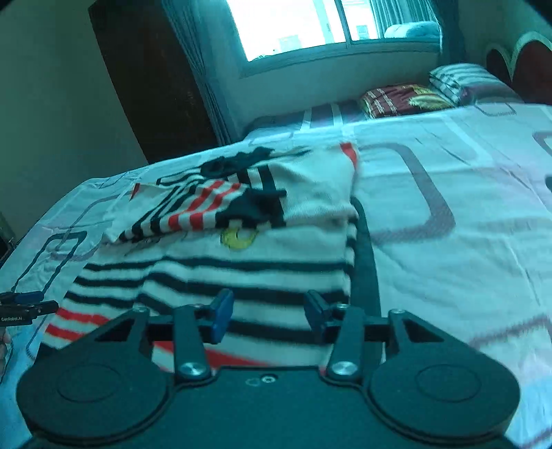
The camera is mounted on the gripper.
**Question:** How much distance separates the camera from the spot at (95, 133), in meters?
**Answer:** Roughly 1.755 meters.

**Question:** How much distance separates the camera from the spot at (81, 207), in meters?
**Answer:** Roughly 0.663 meters.

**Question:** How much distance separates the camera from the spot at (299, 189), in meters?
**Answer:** Roughly 0.361 meters.

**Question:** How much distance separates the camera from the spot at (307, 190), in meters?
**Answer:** Roughly 0.353 meters.

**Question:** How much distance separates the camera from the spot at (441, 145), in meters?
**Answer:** Roughly 0.369 meters.

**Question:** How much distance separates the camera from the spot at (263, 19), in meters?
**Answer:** Roughly 1.502 meters.

